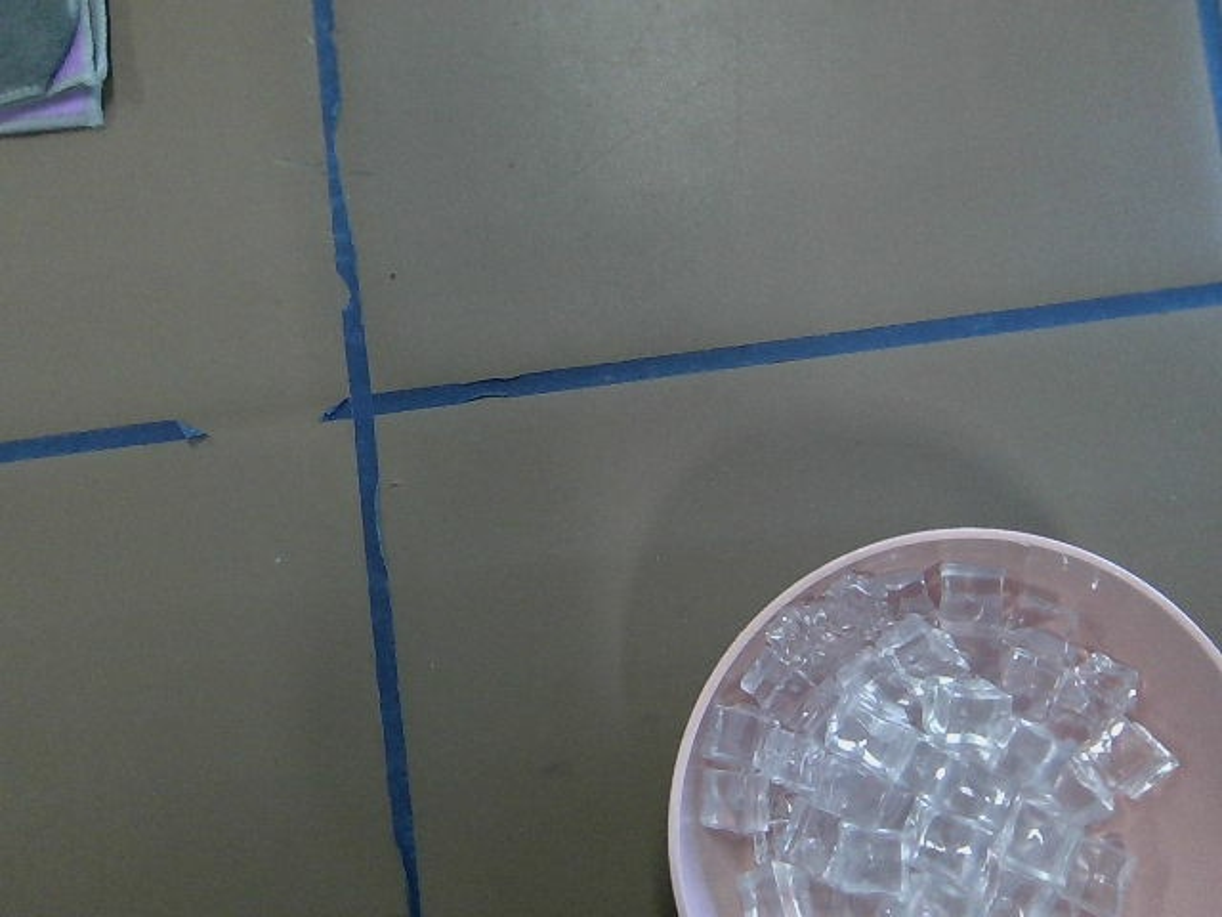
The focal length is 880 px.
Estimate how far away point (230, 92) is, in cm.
41.6
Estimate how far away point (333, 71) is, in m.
0.41
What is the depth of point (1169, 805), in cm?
33.0
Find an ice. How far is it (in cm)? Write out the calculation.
Position in the image: (1131, 759)
Edges: (1104, 733), (1153, 783)
Span in pixels = √((1153 - 1104)² + (783 - 733)²) = 70 px
Real span ≈ 2.5 cm
Distance from the camera = focal length × real span / span in pixels = 880 × 2.5 / 70 = 31.4 cm
